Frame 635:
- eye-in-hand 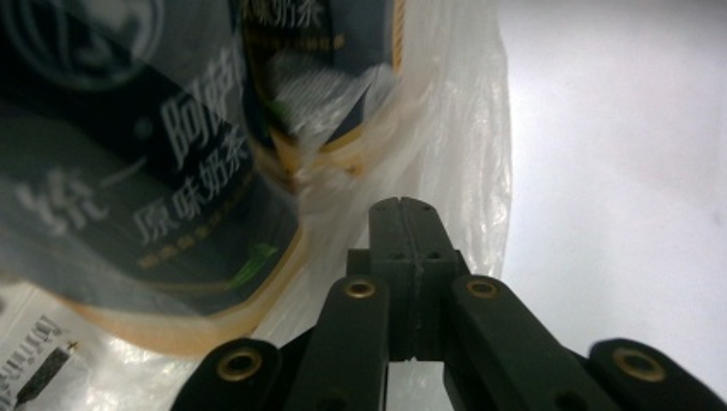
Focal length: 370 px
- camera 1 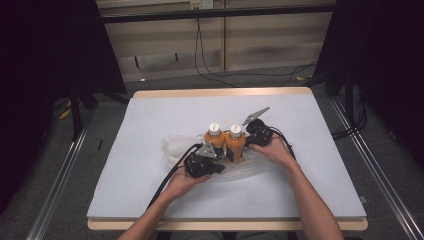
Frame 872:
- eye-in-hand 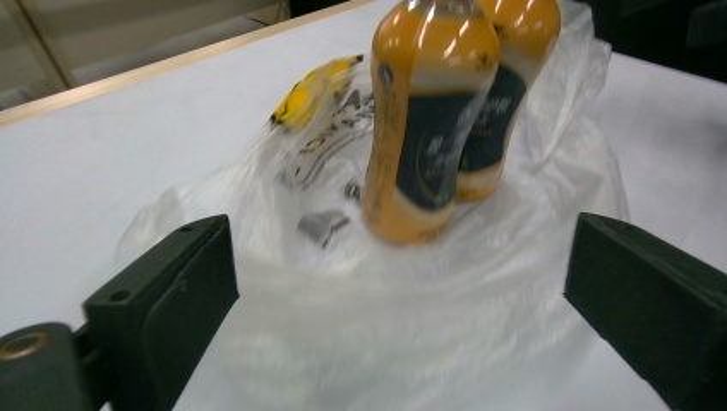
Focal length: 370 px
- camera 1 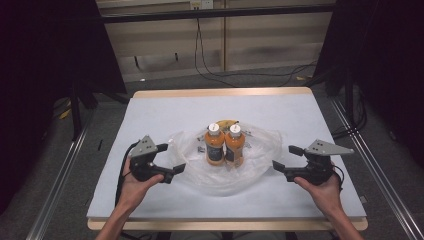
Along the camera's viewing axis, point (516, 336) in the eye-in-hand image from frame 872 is 0.205 m out.
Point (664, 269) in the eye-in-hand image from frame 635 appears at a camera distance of 0.125 m.
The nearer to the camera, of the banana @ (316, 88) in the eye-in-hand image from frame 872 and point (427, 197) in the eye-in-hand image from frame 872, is point (427, 197) in the eye-in-hand image from frame 872.
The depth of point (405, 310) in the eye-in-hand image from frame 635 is 0.079 m.
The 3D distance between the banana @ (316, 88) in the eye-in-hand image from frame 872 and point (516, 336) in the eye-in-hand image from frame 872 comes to 0.221 m.
